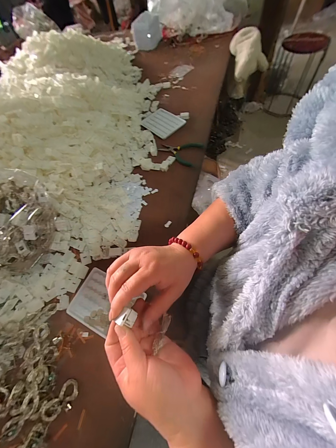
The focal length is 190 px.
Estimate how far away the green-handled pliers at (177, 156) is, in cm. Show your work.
Opposite edges: (157, 148), (204, 148)
Actual size across the line of sight ≈ 12.9 cm
Size in the image = 204 − 157 = 47 px
Depth = focal length × actual size / size in the image = 190 × 12.9 / 47 = 52.1 cm
